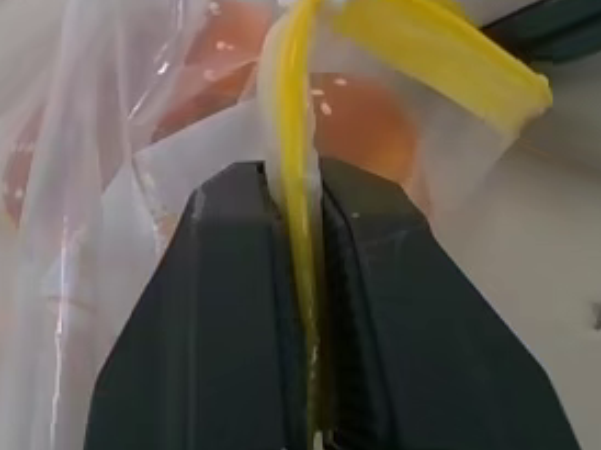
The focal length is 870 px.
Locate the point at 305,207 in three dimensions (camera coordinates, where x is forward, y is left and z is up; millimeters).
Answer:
(86, 0, 2)

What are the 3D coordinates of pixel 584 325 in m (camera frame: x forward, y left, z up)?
(0.164, -0.050, -0.017)

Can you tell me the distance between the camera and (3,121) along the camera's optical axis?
0.233 metres

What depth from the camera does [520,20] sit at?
0.641ft

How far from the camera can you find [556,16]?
0.632ft

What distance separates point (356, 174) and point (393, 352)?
0.025 m

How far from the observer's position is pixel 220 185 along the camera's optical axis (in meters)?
0.084

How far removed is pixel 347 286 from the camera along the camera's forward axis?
0.074 meters

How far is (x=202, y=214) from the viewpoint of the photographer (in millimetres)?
79

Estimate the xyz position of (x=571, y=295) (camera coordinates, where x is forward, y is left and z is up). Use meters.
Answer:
(0.168, -0.049, -0.012)

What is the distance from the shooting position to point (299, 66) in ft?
0.314

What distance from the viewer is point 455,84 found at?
0.138 metres

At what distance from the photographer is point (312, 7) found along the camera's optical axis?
10.6 cm
